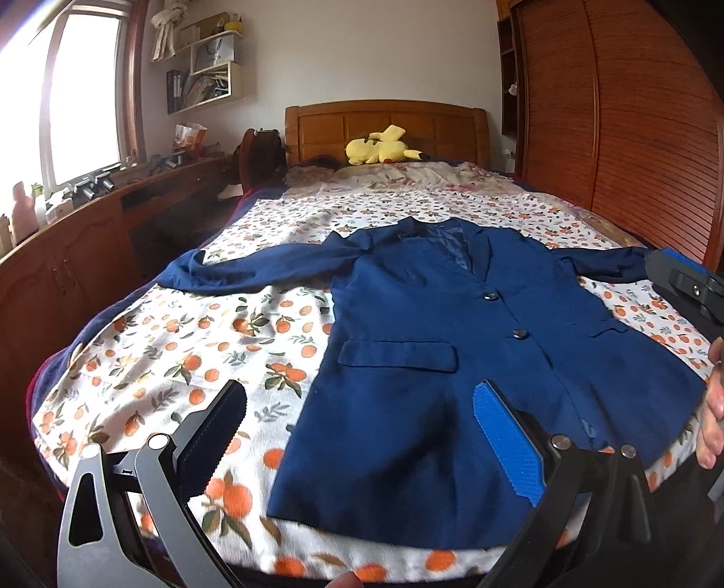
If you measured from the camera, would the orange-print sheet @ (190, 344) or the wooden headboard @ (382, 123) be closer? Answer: The orange-print sheet.
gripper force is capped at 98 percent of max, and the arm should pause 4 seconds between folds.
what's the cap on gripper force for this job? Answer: the gripper force is capped at 98 percent of max.
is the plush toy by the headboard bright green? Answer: no, it's yellow
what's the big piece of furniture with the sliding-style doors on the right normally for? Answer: storing clothes
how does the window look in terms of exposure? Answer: overexposed, blown out to white
